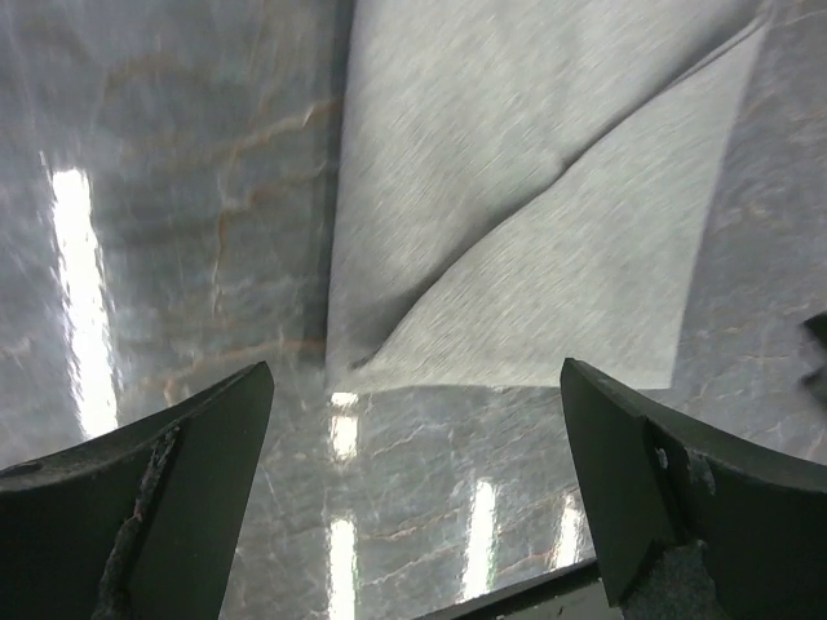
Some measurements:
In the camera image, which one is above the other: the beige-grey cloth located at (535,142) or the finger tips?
the beige-grey cloth located at (535,142)

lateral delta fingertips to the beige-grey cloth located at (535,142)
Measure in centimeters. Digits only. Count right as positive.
5.8

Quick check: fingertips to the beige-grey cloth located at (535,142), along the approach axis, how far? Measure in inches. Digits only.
5.5

